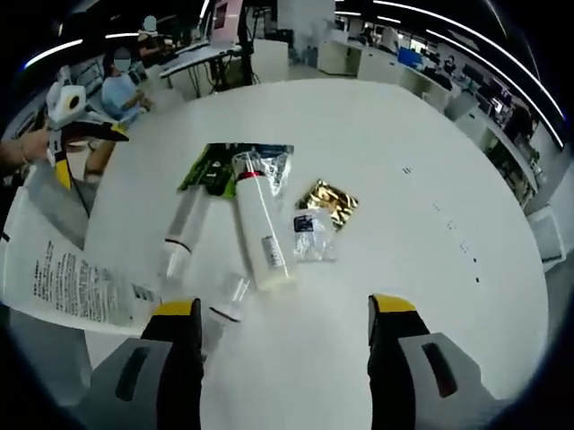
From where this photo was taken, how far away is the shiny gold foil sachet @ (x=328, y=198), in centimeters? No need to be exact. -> It's 24 centimeters away.
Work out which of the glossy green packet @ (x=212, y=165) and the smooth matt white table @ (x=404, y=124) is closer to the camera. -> The nearer one is the glossy green packet.
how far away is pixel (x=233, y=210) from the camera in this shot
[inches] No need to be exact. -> That's 9 inches.
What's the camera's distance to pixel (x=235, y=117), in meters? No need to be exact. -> 0.37 meters.
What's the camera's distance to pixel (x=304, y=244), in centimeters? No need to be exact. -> Roughly 21 centimeters.
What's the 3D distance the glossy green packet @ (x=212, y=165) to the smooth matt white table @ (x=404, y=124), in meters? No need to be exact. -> Around 0.47 meters, point to point.
